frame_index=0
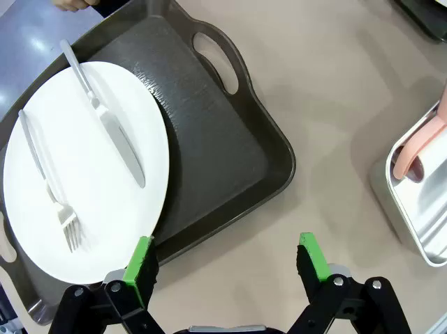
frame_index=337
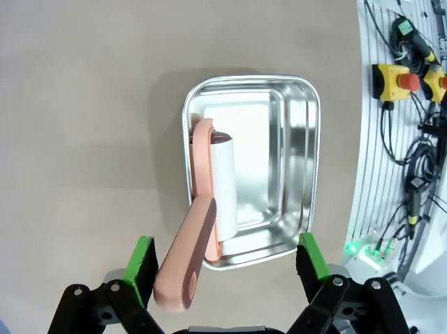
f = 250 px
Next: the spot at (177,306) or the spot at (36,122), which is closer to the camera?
The spot at (177,306)
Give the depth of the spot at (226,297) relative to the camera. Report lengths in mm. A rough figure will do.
336 millimeters
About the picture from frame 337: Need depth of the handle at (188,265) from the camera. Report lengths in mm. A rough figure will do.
135 millimeters
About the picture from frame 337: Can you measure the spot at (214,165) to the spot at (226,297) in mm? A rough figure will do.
222 millimeters
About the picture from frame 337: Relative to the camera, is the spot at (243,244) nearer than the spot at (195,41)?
No
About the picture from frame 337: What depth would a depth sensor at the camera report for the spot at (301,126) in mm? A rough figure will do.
247 millimeters
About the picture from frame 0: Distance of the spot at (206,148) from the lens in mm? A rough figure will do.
247 millimeters
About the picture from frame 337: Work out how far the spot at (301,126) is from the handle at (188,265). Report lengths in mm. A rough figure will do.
179 millimeters
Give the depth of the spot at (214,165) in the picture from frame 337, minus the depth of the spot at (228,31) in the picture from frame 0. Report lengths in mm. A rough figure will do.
-45 millimeters
